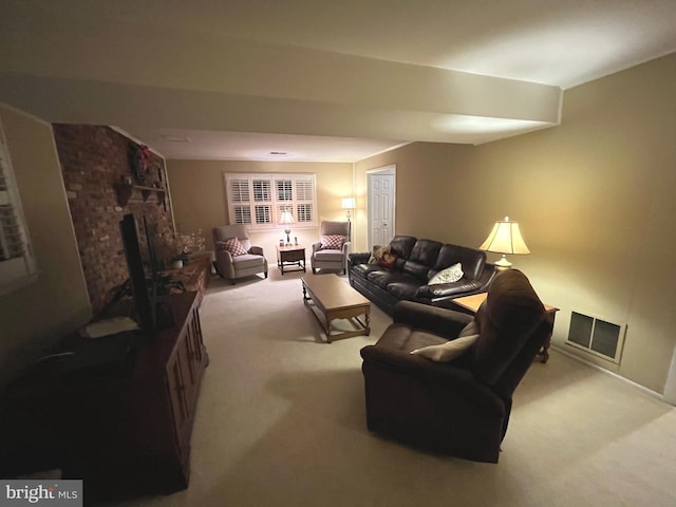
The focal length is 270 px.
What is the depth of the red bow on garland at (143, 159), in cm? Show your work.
Endpoints: (144, 144), (144, 172)
Real size ≈ 38.1 cm
Size in pixels = 172 − 144 = 28 px
Distance from the camera = focal length × real size / size in pixels = 270 × 38.1 / 28 = 367.4 cm
